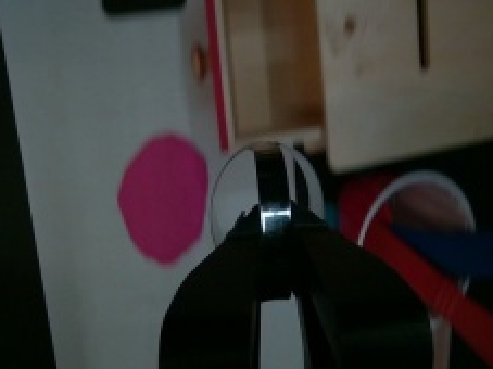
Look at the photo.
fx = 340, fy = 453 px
the depth at the open drawer? [meters] Just the number. 0.331
How much is the width of the dough? [meters] Just the number. 0.087
